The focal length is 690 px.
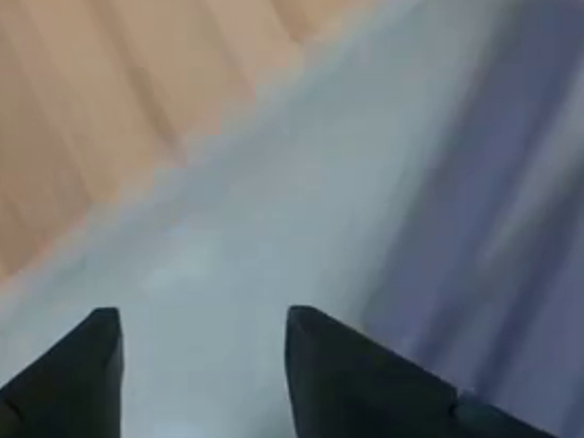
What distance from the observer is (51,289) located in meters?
0.155

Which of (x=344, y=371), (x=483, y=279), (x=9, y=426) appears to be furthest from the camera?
(x=483, y=279)

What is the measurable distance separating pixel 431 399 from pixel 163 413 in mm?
91

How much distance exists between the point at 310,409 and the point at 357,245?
6.2 centimetres

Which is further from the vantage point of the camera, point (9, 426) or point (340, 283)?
point (340, 283)

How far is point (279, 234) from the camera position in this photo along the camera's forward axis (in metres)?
0.155

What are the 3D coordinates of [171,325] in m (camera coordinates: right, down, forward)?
(-0.028, 0.024, 0.154)

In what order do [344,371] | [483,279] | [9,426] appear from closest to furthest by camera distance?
[9,426] < [344,371] < [483,279]

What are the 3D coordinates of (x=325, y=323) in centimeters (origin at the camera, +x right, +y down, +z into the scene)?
(0.4, 1.5, 10.2)

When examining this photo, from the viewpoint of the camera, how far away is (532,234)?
0.152 m

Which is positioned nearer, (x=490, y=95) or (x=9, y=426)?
(x=9, y=426)

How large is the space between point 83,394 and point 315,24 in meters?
0.113

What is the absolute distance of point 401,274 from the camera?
0.152 m

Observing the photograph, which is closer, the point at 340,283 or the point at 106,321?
the point at 106,321

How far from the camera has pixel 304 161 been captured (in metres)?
0.155

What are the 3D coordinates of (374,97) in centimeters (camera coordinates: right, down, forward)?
(1.7, -2.6, 15.6)

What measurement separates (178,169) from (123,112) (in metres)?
0.019

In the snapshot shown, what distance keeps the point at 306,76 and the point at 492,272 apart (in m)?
0.058

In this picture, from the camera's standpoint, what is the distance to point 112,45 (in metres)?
0.159

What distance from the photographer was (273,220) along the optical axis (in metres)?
0.155

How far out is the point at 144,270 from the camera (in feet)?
0.507

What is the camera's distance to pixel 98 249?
15.5cm
